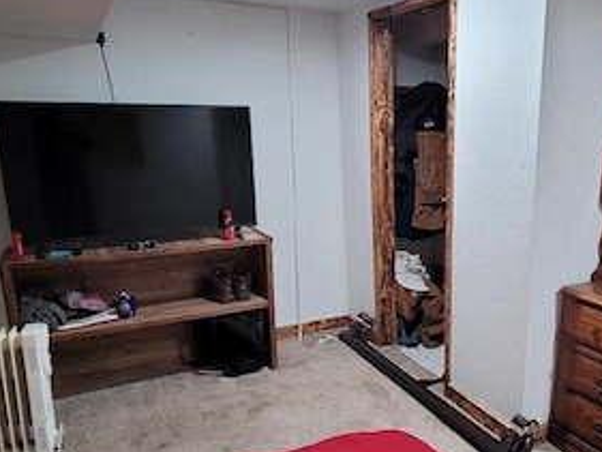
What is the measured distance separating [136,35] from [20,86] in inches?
25.3

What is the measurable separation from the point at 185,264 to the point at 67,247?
2.04 feet

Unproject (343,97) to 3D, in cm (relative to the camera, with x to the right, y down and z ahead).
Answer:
(32, -85, 387)

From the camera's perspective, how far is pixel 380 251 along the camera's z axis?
12.2ft

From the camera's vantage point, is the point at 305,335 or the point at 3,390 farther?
the point at 305,335

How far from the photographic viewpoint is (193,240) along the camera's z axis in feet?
11.4

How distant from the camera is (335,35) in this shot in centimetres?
384

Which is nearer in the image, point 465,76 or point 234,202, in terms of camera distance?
point 465,76

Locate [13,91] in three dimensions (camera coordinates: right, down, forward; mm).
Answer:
(-1420, -685, 3375)

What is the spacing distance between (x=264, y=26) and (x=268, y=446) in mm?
2471

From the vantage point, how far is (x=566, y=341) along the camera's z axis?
2354mm

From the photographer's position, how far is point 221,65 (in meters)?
3.66

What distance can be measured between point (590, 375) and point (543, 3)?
5.16ft

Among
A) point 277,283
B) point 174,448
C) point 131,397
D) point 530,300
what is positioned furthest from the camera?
point 277,283

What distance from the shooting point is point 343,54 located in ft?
12.5

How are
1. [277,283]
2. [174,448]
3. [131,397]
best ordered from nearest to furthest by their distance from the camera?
[174,448], [131,397], [277,283]

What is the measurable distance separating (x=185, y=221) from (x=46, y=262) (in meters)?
0.70

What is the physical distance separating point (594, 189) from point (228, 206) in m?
2.06

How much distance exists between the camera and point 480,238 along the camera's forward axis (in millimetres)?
2647

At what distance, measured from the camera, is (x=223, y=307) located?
3.44 meters

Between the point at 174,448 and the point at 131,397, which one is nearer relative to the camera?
the point at 174,448

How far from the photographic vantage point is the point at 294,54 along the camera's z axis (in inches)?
149

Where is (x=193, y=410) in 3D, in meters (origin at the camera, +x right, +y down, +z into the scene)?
(-0.52, 0.98, 3.12)
